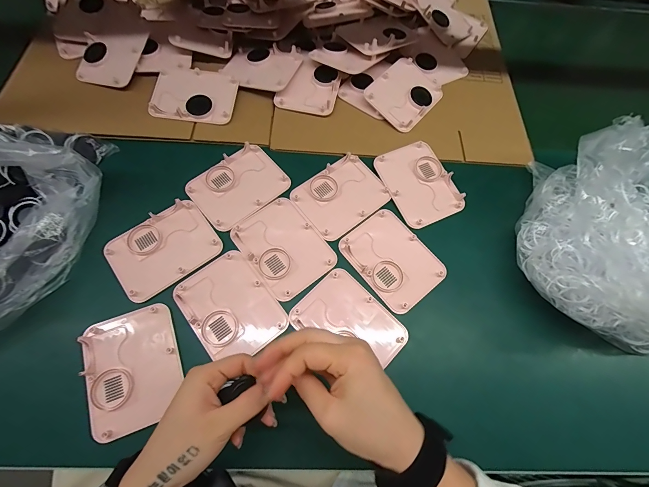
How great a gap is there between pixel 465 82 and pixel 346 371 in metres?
0.550

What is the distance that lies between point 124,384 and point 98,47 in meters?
0.518

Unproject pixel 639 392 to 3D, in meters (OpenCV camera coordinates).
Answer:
(0.391, 0.185, 0.386)

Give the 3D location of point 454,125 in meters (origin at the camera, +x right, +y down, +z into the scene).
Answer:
(0.213, -0.193, 0.509)

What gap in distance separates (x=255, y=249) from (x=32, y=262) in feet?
0.874

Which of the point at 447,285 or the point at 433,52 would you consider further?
the point at 433,52

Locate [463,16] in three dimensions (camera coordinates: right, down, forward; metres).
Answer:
(0.273, -0.445, 0.610)

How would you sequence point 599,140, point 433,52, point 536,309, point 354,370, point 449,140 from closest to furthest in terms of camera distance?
point 354,370 → point 599,140 → point 536,309 → point 449,140 → point 433,52

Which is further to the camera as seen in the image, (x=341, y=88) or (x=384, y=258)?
(x=341, y=88)

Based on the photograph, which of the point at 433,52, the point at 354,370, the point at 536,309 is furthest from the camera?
the point at 433,52

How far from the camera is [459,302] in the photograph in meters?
0.407

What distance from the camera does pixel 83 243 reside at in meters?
0.389

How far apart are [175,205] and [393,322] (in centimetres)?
32.7

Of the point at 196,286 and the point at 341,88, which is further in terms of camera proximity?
the point at 341,88

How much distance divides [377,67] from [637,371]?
22.85 inches

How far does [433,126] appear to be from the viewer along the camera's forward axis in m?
0.505

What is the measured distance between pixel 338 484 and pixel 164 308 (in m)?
0.340

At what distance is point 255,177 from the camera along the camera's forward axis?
453 mm

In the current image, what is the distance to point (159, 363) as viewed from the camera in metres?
0.356

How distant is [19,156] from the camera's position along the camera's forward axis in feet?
1.193

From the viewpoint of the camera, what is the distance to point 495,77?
567 mm

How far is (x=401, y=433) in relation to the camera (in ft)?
0.729

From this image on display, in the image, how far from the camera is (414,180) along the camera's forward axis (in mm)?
463
